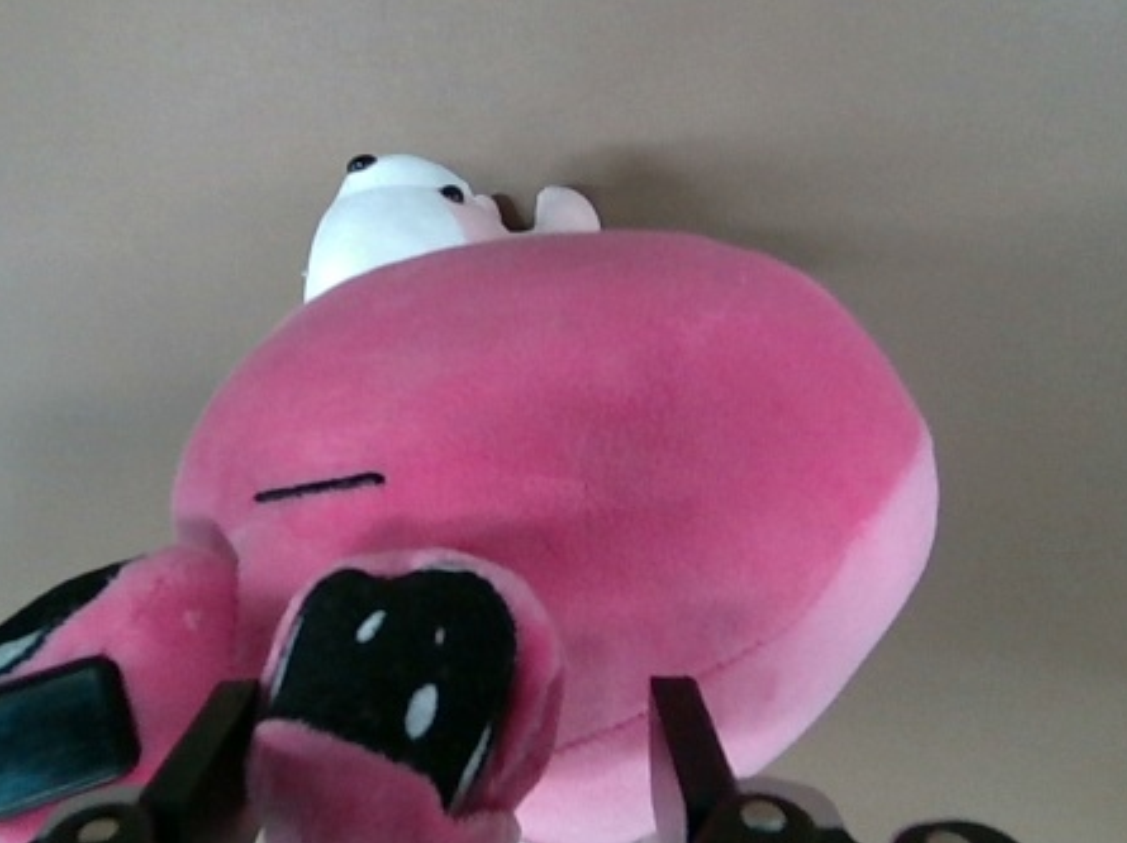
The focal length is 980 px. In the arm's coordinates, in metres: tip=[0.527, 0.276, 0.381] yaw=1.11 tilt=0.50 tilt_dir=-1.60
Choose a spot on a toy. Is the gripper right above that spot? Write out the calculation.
Toy: at (510, 482)
Going straight down, the gripper lands at: (455, 717)
Offset right in the image ~ -0.002 m
Offset up in the image ~ 0.033 m
Image right, in the arm's axes = (cos(yaw), sin(yaw)) = (cos(1.11), sin(1.11)) = (0.445, 0.896)
Image up, in the arm's axes = (-sin(yaw), cos(yaw)) = (-0.896, 0.445)
Move = offset right * image right + offset up * image up = -0.002 * (0.445, 0.896) + 0.033 * (-0.896, 0.445) = (-0.030, 0.013) m
Target = tip + move = (0.527, 0.276) + (-0.030, 0.013) = (0.497, 0.289) m
Length of the move = sqrt((-0.030)**2 + 0.013**2) = 0.033 m
Lined up (within 0.02 m)? 0.033 >= 0.02, so no
